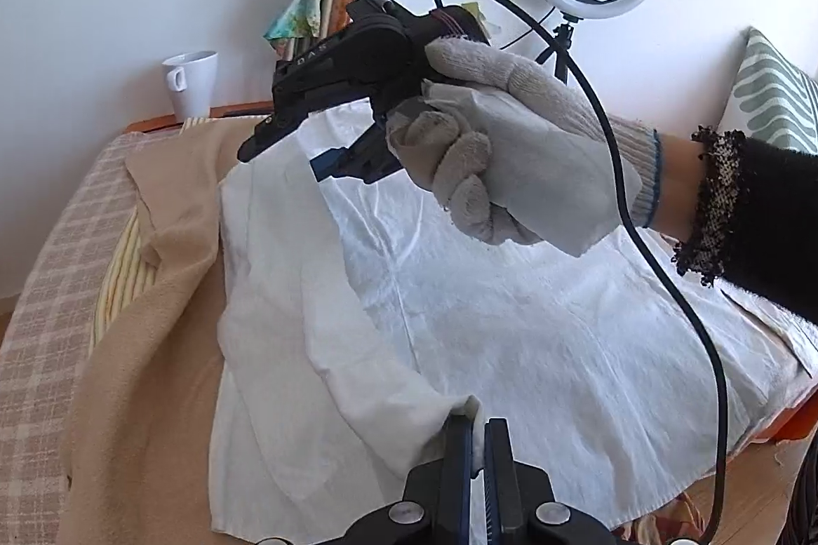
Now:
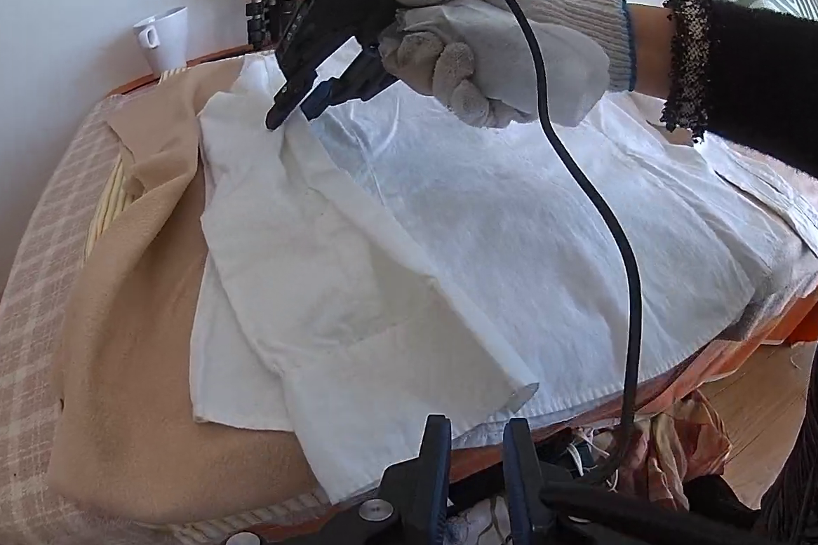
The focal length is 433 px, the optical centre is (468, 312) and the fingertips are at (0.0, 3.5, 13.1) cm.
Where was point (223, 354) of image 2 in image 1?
[242, 467]
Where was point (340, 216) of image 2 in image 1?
[357, 338]
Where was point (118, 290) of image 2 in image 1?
[134, 382]
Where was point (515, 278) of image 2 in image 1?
[529, 416]
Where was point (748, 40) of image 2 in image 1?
[776, 189]
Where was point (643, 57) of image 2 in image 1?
[667, 193]
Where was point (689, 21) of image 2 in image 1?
[721, 164]
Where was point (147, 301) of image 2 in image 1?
[164, 395]
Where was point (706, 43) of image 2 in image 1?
[735, 191]
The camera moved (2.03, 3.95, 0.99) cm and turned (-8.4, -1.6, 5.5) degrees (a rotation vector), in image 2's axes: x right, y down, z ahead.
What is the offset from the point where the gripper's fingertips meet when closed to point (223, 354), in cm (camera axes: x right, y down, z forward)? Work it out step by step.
In image 1: (242, 467)
Lens distortion: too large to triangulate
Estimated depth ≈ 19.0 cm
Right of the camera ≈ -12.2 cm
Down from the camera ≈ 2.1 cm
Offset = (right, down, depth) - fingertips = (-12.2, 2.1, 19.0) - (0.0, 3.5, 13.1) = (-12.2, -1.4, 5.9) cm
Between the fingers? no
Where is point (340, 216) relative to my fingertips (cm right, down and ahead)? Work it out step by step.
In image 1: (357, 338)
Lens distortion: too large to triangulate
Estimated depth ≈ 25.5 cm
Right of the camera ≈ -7.9 cm
Down from the camera ≈ -6.0 cm
Offset = (right, down, depth) - fingertips = (-7.9, -6.0, 25.5) - (0.0, 3.5, 13.1) = (-7.9, -9.5, 12.4) cm
Between the fingers? no
